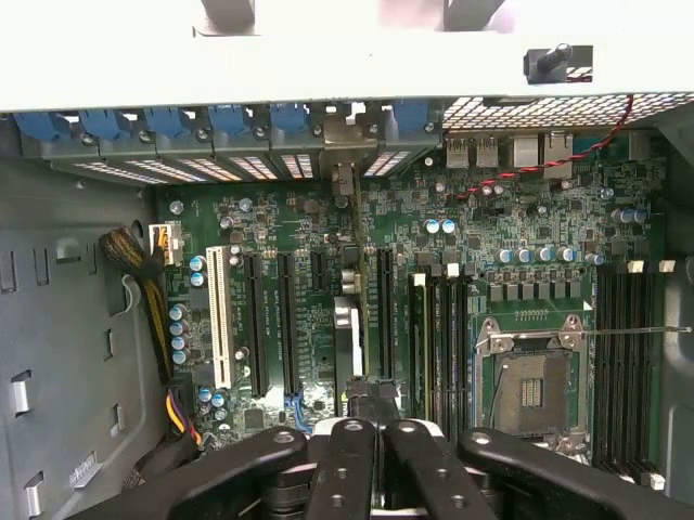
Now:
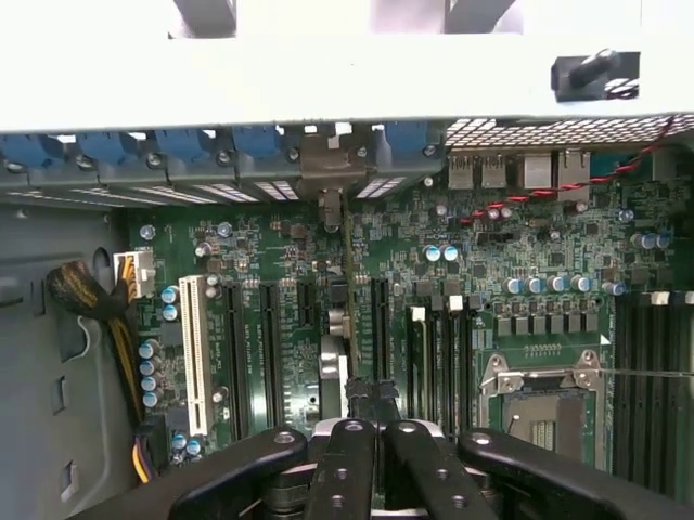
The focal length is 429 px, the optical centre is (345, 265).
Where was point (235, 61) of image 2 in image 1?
[282, 52]
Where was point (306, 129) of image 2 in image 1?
[327, 109]
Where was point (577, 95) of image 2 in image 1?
[544, 79]
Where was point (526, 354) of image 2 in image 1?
[516, 318]
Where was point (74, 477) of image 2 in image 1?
[120, 416]
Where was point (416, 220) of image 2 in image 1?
[418, 197]
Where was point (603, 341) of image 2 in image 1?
[586, 307]
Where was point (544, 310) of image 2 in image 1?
[533, 278]
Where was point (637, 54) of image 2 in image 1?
[590, 47]
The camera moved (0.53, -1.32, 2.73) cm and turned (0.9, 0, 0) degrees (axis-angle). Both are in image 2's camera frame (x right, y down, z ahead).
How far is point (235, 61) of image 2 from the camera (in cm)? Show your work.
Same point in image 1: (282, 52)
Lens distortion: small
With the camera's turn undone = (282, 52) rotated by (-0.9, 0, 0) degrees = (282, 60)
Shift in x = 282 - 235 = 47 px
Pixels from centre = 282 - 345 = -63 px
Depth = (focal length * move right - pixels from centre * move ahead) / shift = (429 * 0.53 - (-63) * 2.73) / 47 = (227.37 - (-171.99)) / 47 = 399.36 / 47 = 8.5 cm
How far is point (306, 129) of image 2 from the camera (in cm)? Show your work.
Same point in image 1: (327, 109)
Lens distortion: small
With the camera's turn undone = (327, 109) rotated by (-0.9, 0, 0) degrees = (327, 117)
Shift in x = 327 - 306 = 21 px
Pixels from centre = 327 - 345 = -18 px
Depth = (focal length * move right - pixels from centre * move ahead) / shift = (429 * 0.53 - (-18) * 2.73) / 21 = (227.37 - (-49.14)) / 21 = 276.51 / 21 = 13.2 cm
